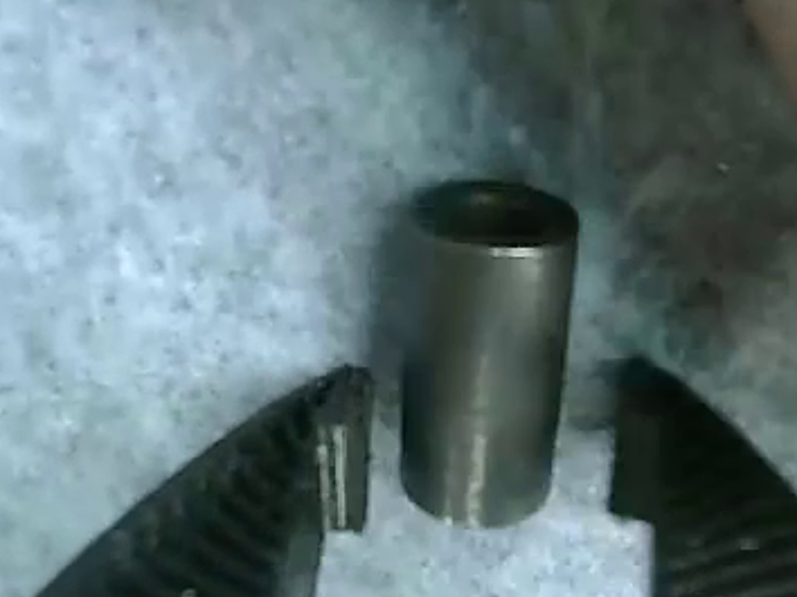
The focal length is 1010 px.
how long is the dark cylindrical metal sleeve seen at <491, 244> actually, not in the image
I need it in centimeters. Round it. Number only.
4
